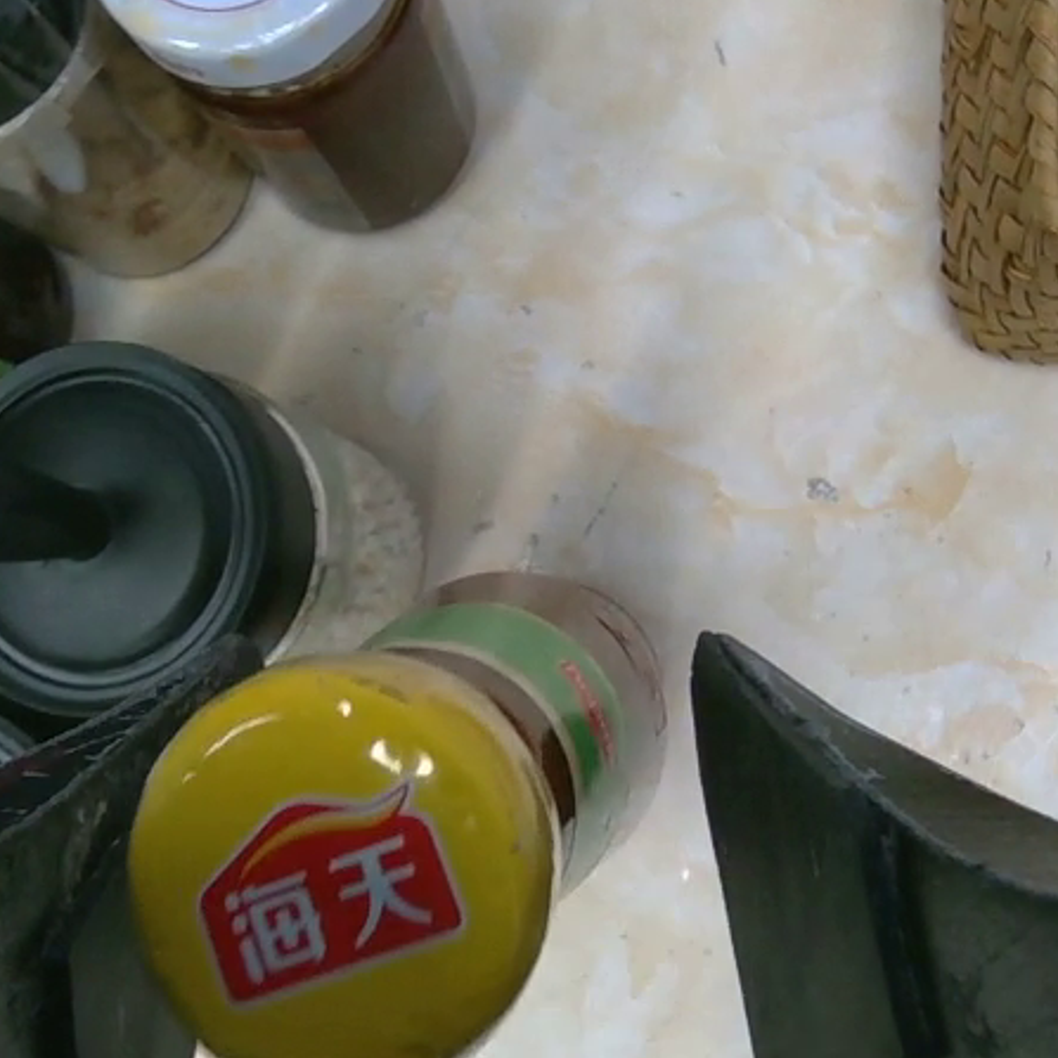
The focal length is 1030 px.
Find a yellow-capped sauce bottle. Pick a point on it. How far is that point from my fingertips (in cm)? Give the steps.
Where the fingertips would meet: at (477, 657), depth ≈ 14.9 cm
Yellow-capped sauce bottle: at (410, 782), depth ≈ 7.3 cm
Forward = object depth - fingertip depth = 7.3 - 14.9 = -7.6 cm
Right of the fingertips ≈ -0.3 cm
Down from the fingertips ≈ -0.1 cm
Total distance = sqrt(forward^2 + right^2 + down^2) = sqrt((-7.6)^2 + (-0.3)^2 + (-0.1)^2) = 7.6 cm
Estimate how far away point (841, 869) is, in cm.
8.6
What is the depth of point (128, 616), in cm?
16.2
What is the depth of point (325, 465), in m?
0.199
